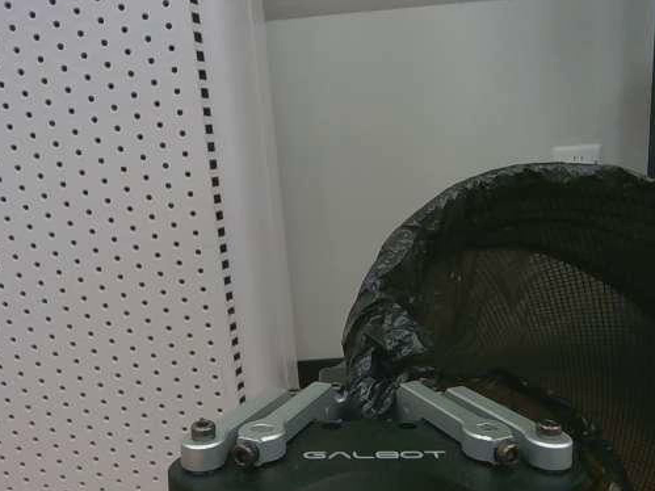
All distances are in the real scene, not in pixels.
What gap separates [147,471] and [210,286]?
0.186m

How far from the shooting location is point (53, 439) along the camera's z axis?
0.456 meters

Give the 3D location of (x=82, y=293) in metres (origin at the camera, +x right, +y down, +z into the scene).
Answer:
(-0.205, 0.040, 0.430)

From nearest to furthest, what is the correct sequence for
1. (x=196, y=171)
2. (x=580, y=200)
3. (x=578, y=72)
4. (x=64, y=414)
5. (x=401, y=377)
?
(x=401, y=377), (x=580, y=200), (x=196, y=171), (x=64, y=414), (x=578, y=72)

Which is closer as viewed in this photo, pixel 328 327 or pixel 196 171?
pixel 196 171

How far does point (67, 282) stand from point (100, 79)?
166 mm

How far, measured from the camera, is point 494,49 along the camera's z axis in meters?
0.887

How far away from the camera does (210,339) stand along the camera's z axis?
0.439 metres

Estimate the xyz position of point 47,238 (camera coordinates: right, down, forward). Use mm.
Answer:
(-228, -6, 421)

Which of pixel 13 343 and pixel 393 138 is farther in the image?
pixel 393 138

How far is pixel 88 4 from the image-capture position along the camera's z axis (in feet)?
1.273

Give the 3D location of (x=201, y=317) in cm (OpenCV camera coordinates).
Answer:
(-10.6, 6.1, 43.5)

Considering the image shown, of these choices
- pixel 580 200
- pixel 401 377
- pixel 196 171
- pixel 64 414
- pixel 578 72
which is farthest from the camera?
pixel 578 72

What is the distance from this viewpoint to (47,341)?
438 millimetres

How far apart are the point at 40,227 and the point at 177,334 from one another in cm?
14.0

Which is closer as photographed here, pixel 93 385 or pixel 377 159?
pixel 93 385

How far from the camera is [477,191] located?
0.776ft

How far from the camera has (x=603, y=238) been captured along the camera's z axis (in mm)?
256

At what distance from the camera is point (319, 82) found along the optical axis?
906 millimetres

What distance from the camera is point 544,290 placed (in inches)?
10.58

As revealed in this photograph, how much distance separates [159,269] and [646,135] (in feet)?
2.882

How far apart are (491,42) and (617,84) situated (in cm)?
23.2

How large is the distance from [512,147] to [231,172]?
2.124ft
